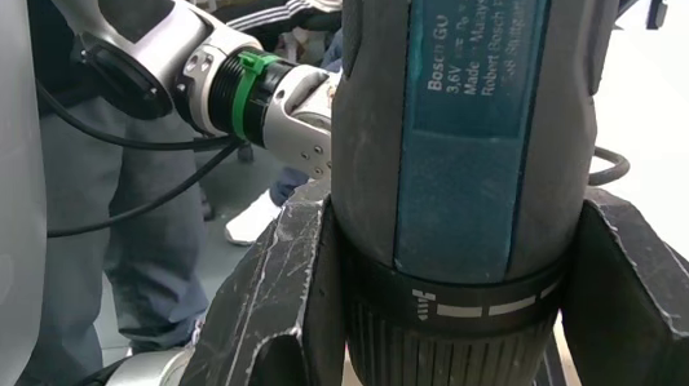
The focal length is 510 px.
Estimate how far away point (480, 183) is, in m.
0.063
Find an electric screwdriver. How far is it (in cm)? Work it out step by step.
Location: (466, 132)
Edges: (334, 118), (595, 130)
Apparent size = √((595 - 334)² + (130 - 118)²) = 261 px
Actual size ≈ 3.4 cm
Distance = focal length · actual size / apparent size = 510 · 3.4 / 261 = 6.6 cm
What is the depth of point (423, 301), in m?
0.071
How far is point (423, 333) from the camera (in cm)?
7.4
